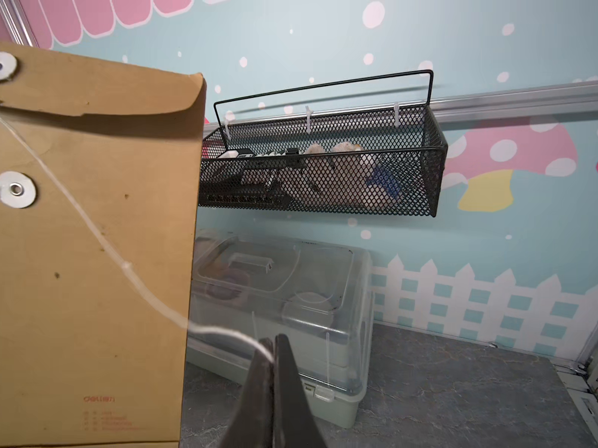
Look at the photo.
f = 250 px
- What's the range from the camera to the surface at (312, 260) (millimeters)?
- Estimated at 450 mm.
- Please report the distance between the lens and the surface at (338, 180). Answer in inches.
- Depth: 12.8 in.
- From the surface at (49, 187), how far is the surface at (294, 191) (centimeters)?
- Roughly 26.3 cm in a straight line.
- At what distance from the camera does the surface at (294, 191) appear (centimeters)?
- It's roughly 35.5 cm from the lens.
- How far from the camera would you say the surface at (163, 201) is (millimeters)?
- 149 mm.
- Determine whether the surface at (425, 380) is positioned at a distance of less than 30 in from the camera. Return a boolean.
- True
